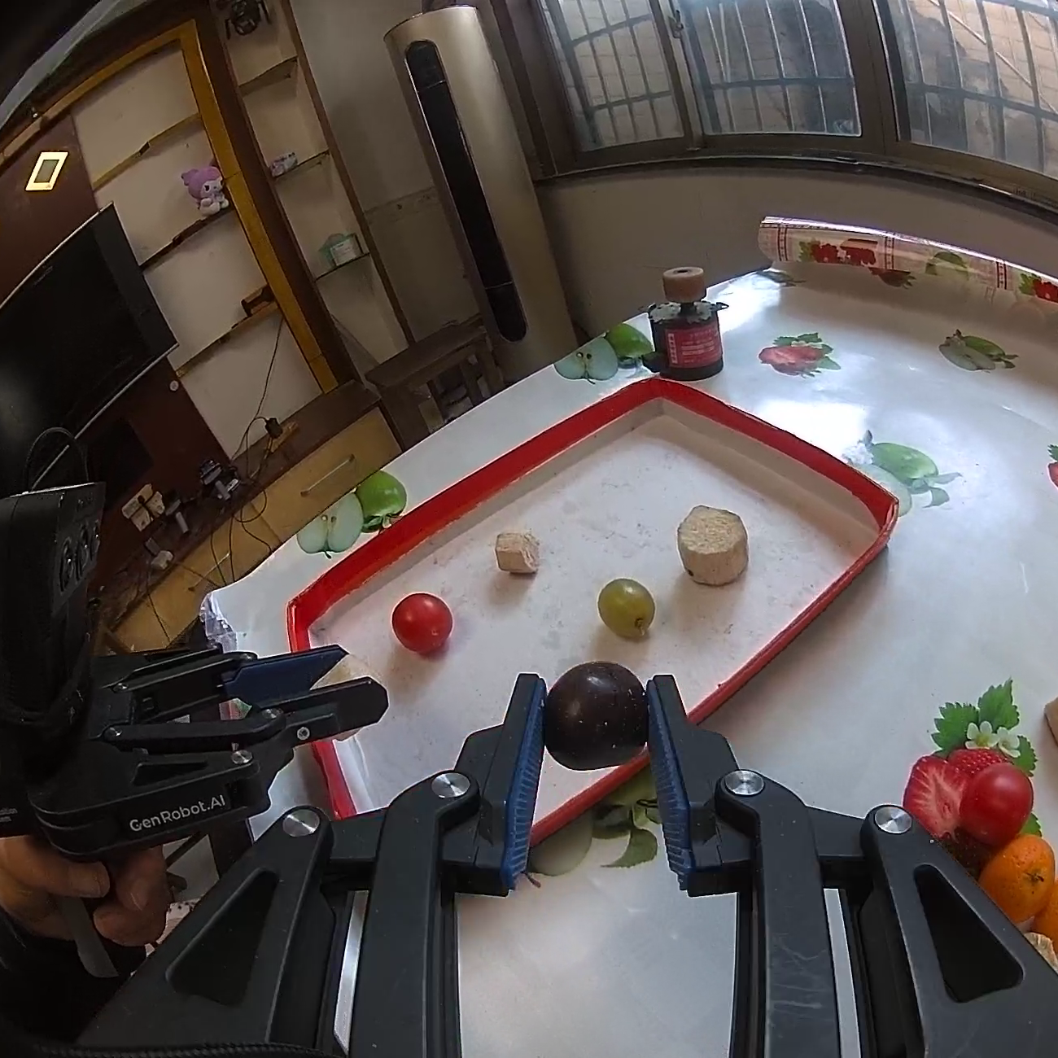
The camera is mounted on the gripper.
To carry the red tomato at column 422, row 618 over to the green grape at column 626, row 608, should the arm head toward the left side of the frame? no
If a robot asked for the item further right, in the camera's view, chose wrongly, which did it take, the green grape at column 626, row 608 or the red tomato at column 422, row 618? the red tomato
